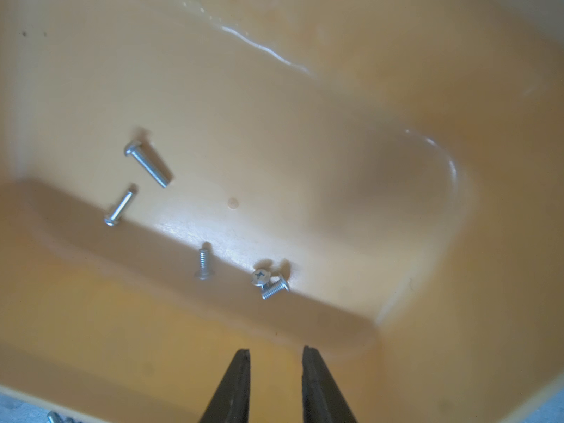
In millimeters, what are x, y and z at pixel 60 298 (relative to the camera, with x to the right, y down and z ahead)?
(-121, 44, 124)

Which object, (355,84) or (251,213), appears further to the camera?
(251,213)

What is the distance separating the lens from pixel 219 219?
0.132 metres

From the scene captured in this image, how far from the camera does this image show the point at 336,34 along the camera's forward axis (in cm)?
10.7

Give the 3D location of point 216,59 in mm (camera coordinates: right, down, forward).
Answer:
(-29, -62, 107)

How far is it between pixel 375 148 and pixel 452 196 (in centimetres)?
4.8

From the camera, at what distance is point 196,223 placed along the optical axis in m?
0.133

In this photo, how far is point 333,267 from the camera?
0.139 metres

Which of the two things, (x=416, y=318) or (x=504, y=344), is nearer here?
(x=504, y=344)

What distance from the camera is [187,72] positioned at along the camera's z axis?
109 millimetres

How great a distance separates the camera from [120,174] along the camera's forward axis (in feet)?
0.410

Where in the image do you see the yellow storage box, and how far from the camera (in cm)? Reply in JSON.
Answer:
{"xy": [57, 312], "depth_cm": 11.8}

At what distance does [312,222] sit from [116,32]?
12.1 cm

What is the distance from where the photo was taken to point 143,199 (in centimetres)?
12.9

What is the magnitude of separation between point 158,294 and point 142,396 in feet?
0.183

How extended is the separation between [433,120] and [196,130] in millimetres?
111

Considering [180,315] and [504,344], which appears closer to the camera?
[504,344]

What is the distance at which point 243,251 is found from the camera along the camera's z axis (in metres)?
0.137
